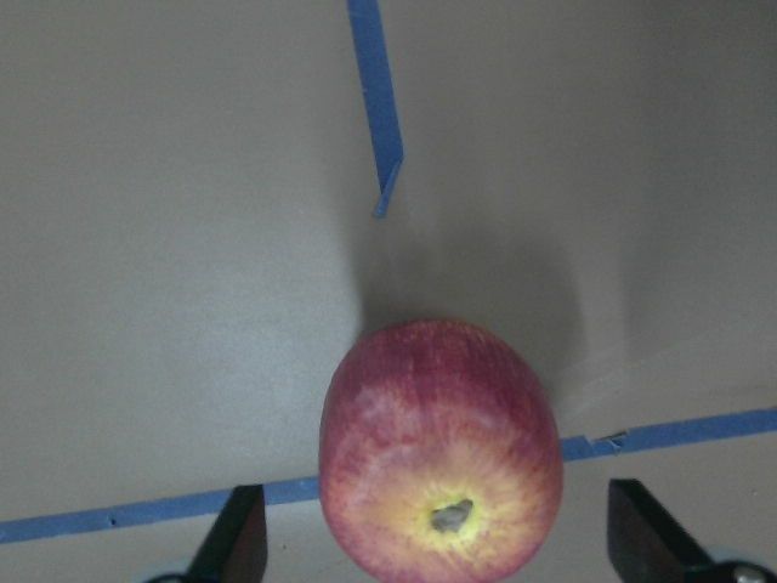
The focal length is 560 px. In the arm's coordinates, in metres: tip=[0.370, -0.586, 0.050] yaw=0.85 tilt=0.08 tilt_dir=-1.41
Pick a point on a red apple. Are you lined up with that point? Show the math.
Red apple: pixel (441, 452)
Spot straight below the gripper: (432, 494)
Error right in the image ≈ 0.002 m
Error up in the image ≈ 0.019 m
Image right, in the arm's axes = (cos(yaw), sin(yaw)) = (cos(0.85), sin(0.85)) = (0.660, 0.751)
Image up, in the arm's axes = (-sin(yaw), cos(yaw)) = (-0.751, 0.660)
Move = error right × image right + error up × image up = 0.002 × (0.660, 0.751) + 0.019 × (-0.751, 0.660) = (-0.013, 0.014) m
Goal = tip + move = (0.370, -0.586) + (-0.013, 0.014) = (0.357, -0.572) m
Distance to move = √((-0.013)² + 0.014²) = 0.019 m
Lined up (within 0.02 m)? 0.019 < 0.02, so yes
